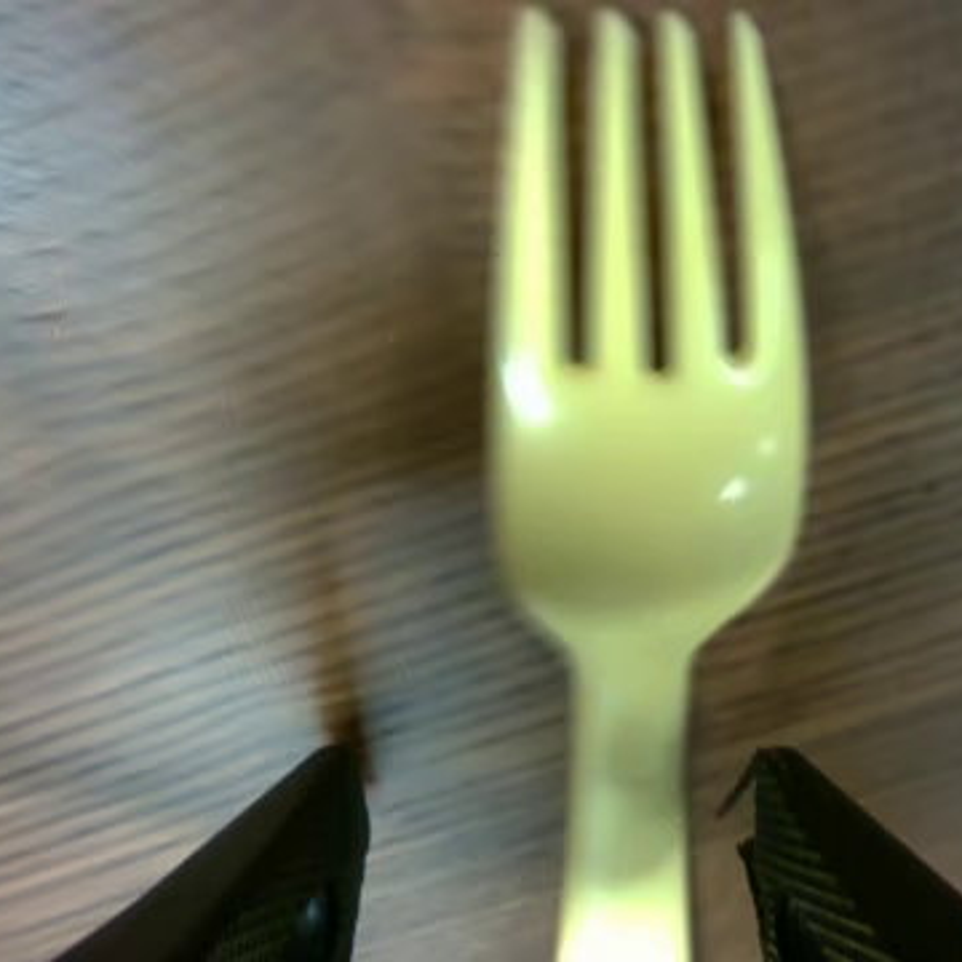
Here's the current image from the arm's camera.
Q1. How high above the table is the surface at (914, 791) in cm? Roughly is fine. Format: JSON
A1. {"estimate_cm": 0}

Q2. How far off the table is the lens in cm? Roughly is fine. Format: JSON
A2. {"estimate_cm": 7}

